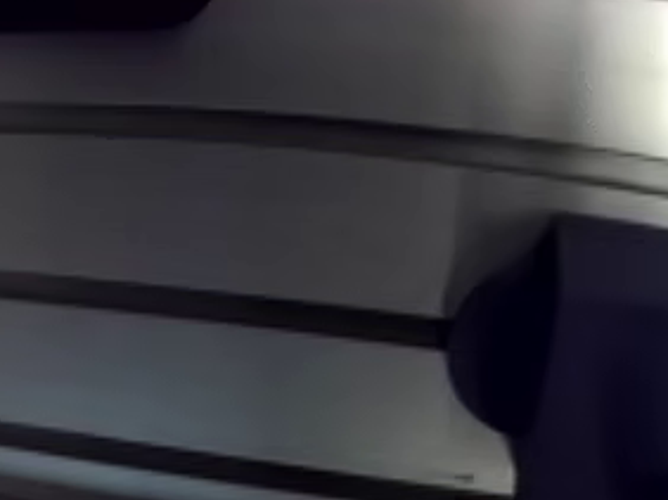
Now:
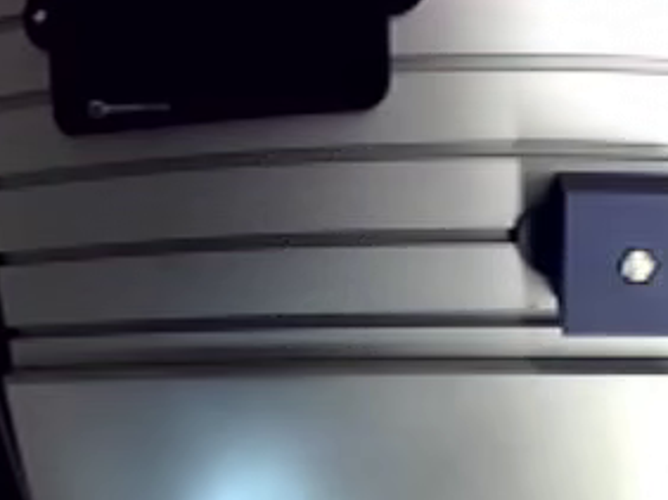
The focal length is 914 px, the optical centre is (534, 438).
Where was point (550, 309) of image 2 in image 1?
[499, 492]
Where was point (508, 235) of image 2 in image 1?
[429, 334]
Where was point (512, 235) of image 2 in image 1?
[440, 336]
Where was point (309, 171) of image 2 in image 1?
[54, 154]
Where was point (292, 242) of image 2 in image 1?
[26, 289]
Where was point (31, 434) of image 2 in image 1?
out of view
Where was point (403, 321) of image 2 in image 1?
[214, 467]
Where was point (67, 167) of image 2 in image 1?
out of view
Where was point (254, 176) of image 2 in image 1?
out of view
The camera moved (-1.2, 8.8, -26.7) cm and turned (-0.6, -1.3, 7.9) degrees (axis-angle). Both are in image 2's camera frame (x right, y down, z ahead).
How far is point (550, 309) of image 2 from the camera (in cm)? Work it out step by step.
Same point in image 1: (499, 492)
Lens distortion: small
Corrected for the turn = (499, 492) rotated by (0.6, 1.3, -7.9) degrees = (527, 485)
Parallax in y = 485 - 309 = 176 px
Pixels from centre = 485 - 438 = 47 px
Depth = (focal length * move down - pixels from centre * move ahead) / parallax = (914 * 8.8 - 47 * (-26.7)) / 176 = (8043.2 - (-1254.9)) / 176 = 9298.1 / 176 = 52.8 cm
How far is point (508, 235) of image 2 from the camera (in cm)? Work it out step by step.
Same point in image 1: (429, 334)
Lens distortion: small
Corrected for the turn = (429, 334) rotated by (0.6, 1.3, -7.9) degrees = (436, 339)
Parallax in y = 339 - 235 = 104 px
Pixels from centre = 339 - 438 = -99 px
Depth = (focal length * move down - pixels from centre * move ahead) / parallax = (914 * 8.8 - (-99) * (-26.7)) / 104 = (8043.2 - 2643.3) / 104 = 5399.9 / 104 = 51.9 cm
